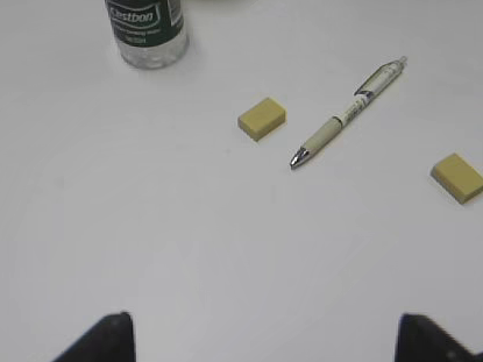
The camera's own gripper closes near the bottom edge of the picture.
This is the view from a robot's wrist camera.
Left/right offset of the white pen with respect to the end effector? [mm] Answer in a sentence.
The left-right offset of the white pen with respect to the end effector is 69 millimetres to the right.
Going 200 millimetres along the direction the fingers point: short of the bottle still?
yes
Report the horizontal and vertical correction that brings the gripper in line with the bottle. [mm] Answer in a sentence.
The planar move that aligns the end effector with the bottle is 84 millimetres to the left and 56 millimetres up.
How far is the white pen in front of your fingers, counting only the direction they point? [mm] Answer in a sentence.
Projected onto the approach axis, the distance from the fingertips to the white pen comes to 334 millimetres.
